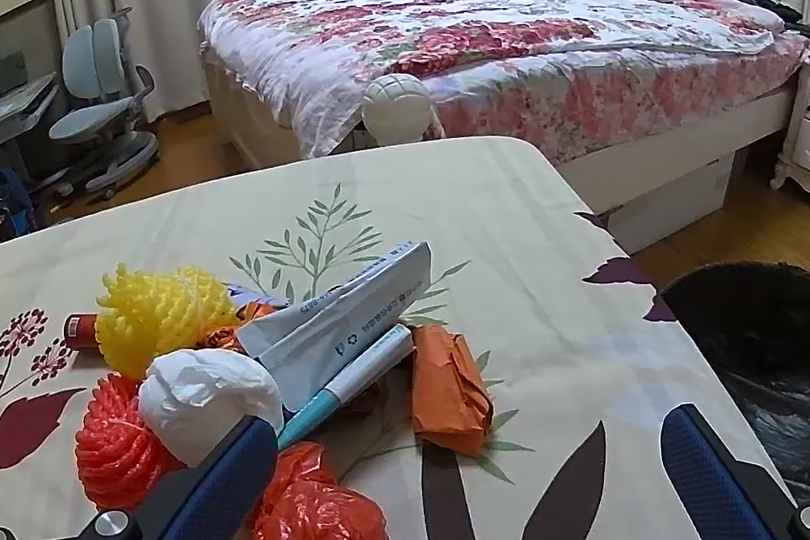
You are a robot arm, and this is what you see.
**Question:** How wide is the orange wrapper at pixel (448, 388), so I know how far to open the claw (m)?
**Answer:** 0.03 m or so.

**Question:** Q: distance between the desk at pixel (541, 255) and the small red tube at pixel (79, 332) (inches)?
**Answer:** Roughly 12 in in a straight line.

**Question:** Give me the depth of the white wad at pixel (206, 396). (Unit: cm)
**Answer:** About 15 cm.

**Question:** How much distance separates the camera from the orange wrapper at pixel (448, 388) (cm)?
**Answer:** About 20 cm.

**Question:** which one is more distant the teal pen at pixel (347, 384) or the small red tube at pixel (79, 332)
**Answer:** The small red tube is the more distant one.

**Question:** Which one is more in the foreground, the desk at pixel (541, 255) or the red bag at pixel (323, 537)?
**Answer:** The red bag, it seems.

